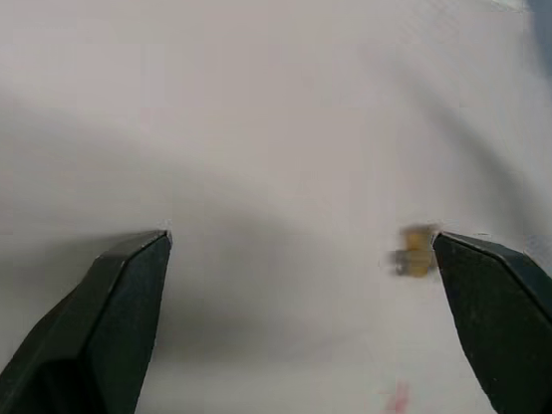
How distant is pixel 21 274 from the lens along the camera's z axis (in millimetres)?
84

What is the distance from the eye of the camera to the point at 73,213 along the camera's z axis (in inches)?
3.73

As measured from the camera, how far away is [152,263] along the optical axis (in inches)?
3.51

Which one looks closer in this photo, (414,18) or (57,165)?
(57,165)

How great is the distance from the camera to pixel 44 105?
3.79 inches

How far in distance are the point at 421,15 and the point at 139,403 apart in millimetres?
310

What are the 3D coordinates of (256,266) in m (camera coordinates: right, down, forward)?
(-0.006, 0.019, 0.128)

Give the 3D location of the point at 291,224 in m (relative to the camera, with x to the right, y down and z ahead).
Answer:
(0.006, 0.006, 0.143)

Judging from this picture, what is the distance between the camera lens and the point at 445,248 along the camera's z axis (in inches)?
3.84

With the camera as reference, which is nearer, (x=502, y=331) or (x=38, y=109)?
(x=502, y=331)

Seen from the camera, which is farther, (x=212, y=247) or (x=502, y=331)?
(x=212, y=247)

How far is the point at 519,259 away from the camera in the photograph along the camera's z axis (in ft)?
0.251

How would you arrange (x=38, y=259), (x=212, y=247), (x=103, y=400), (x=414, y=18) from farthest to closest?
(x=414, y=18) → (x=212, y=247) → (x=38, y=259) → (x=103, y=400)

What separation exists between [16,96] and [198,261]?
0.202 ft

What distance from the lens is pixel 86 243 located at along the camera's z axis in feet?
0.311

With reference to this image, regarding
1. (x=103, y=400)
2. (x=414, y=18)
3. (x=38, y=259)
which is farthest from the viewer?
(x=414, y=18)

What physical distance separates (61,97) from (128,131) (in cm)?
1.8

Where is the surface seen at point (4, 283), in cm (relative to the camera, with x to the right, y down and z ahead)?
(-5.9, 1.6, 8.2)

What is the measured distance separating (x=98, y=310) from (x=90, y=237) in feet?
0.126

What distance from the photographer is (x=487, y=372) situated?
78 millimetres

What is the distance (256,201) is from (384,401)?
100mm

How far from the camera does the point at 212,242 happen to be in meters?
0.118
